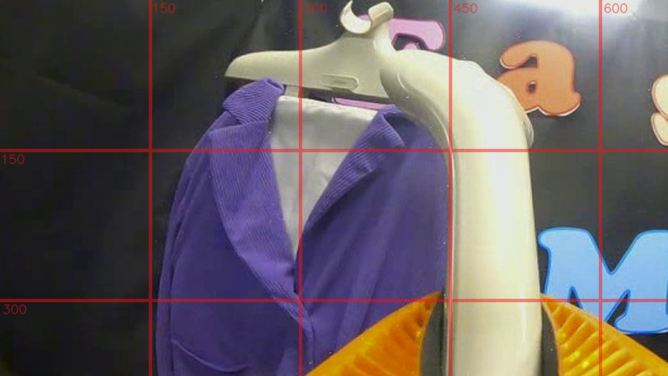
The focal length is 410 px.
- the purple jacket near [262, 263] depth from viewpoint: 0.41 m
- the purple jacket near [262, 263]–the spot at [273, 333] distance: 0.09 m
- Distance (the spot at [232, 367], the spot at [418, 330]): 0.42 m
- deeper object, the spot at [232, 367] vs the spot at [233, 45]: the spot at [233, 45]
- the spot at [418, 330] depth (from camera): 0.11 m
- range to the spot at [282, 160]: 0.47 m
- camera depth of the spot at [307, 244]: 0.43 m
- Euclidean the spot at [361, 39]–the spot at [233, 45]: 0.83 m
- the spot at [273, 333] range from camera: 0.42 m
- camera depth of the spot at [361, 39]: 0.49 m
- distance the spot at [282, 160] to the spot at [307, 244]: 0.11 m
